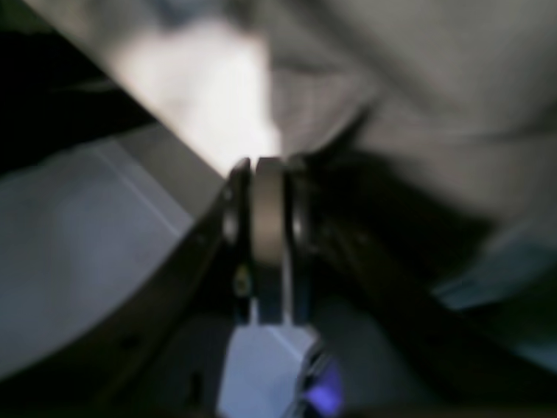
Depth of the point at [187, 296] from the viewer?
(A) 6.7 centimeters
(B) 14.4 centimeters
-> A
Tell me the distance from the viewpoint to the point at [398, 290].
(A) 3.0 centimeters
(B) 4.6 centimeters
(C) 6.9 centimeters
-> C
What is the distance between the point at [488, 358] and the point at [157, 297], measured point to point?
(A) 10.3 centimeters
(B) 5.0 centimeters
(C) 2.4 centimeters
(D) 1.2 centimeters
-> B
